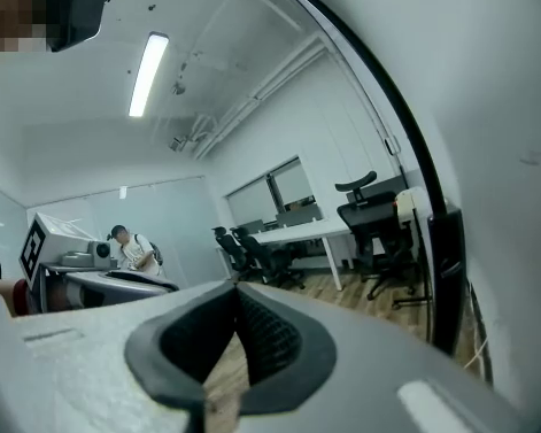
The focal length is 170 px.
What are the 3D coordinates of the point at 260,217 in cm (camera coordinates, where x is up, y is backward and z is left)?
(-2.7, -363.6, 21.1)

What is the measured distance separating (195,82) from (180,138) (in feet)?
4.225

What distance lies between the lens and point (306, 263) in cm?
308.4

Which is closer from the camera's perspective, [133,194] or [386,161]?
[386,161]

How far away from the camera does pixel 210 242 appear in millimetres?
3602

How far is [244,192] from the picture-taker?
372.0 centimetres

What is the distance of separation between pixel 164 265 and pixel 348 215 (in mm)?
3046

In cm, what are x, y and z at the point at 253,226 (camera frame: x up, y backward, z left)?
(-21.3, -351.9, 34.3)

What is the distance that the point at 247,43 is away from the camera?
74.94 inches

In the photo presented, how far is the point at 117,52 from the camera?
45.38 inches

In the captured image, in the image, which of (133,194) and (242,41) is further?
(133,194)

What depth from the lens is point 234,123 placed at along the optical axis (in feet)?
9.232

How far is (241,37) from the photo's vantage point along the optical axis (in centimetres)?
177.4

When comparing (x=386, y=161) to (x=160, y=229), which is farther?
(x=160, y=229)

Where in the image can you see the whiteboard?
(511, 77)

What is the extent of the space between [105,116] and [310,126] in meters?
3.737

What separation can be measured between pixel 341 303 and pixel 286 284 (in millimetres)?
998

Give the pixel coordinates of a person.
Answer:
(130, 247)

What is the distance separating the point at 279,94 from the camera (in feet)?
7.925
